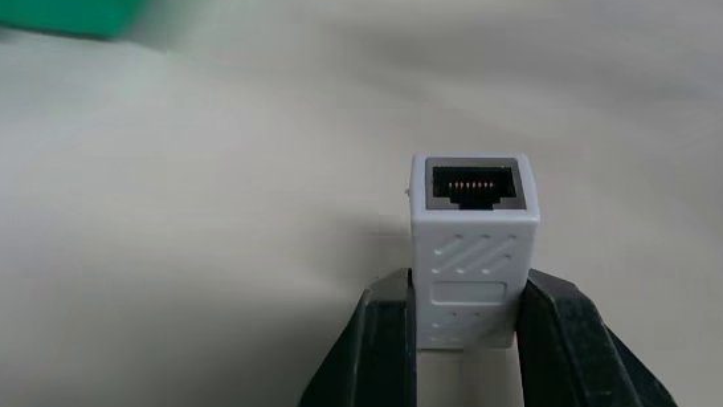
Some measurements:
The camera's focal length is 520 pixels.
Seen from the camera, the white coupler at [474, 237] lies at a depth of 8 centimeters.
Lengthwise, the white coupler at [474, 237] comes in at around 4 centimeters.
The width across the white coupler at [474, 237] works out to 2 centimeters.
